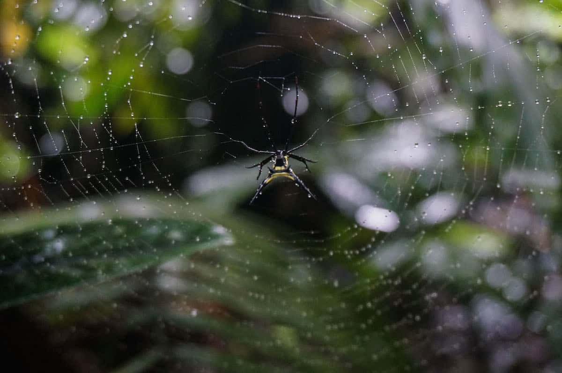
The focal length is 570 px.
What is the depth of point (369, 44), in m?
0.23
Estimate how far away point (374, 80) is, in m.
0.23
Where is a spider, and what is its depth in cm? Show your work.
Location: (278, 154)
Endpoints: (278, 176), (295, 77)
Span in the image = √((295 - 278)² + (176 - 77)²) = 100 px
Real span ≈ 3.8 cm
Depth = focal length · real span / span in the image = 570 · 3.8 / 100 = 21.7 cm
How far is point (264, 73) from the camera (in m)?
0.23
